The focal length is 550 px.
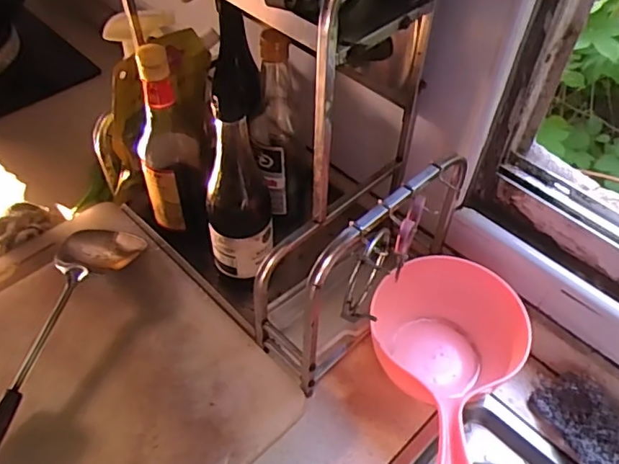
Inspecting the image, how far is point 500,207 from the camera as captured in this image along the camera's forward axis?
593mm

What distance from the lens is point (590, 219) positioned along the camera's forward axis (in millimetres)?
546

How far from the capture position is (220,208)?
0.558m

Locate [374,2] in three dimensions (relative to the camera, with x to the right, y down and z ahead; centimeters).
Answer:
(5.1, -18.2, 43.9)

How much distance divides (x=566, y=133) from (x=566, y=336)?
0.758 meters

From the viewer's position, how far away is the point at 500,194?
1.911 feet

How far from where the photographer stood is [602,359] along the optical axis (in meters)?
0.563

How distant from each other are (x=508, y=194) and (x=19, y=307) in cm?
55.7

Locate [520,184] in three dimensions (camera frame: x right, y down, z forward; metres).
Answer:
(0.220, -0.050, 0.575)

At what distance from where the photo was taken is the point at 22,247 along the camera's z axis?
65.0cm

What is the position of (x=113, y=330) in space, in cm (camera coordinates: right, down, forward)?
(-21.3, 10.7, 59.9)

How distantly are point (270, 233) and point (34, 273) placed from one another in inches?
11.48

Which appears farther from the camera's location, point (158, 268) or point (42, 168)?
point (42, 168)

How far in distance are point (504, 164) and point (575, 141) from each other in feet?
2.612

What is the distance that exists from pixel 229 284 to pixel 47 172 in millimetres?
347

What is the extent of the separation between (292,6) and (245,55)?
258 millimetres

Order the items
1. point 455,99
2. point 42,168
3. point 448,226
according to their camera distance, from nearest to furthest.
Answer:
point 455,99 → point 448,226 → point 42,168

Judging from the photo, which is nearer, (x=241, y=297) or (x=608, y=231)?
(x=608, y=231)

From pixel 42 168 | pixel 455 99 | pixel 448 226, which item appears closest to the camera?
pixel 455 99

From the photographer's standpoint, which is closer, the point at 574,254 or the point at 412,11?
the point at 412,11

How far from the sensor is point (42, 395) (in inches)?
21.29

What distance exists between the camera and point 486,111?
51.9cm

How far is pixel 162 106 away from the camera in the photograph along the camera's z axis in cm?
54.5
